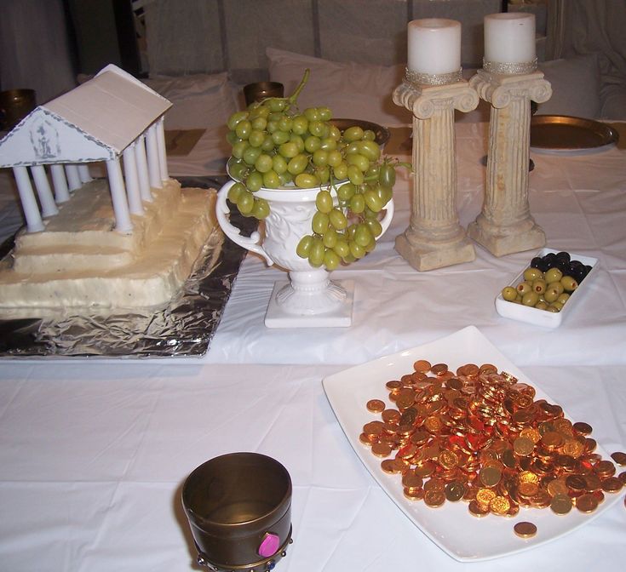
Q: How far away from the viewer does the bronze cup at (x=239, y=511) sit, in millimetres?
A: Roughly 953 millimetres.
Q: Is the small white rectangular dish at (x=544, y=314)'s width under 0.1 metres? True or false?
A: True.
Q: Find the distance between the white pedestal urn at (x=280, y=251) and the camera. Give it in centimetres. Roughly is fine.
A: The white pedestal urn at (x=280, y=251) sits about 126 centimetres away.
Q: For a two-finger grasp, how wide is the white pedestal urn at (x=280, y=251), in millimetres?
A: Something like 212 millimetres.
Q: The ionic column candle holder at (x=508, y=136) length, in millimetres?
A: 304 millimetres or so.
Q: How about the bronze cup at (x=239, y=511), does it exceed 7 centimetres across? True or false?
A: True.
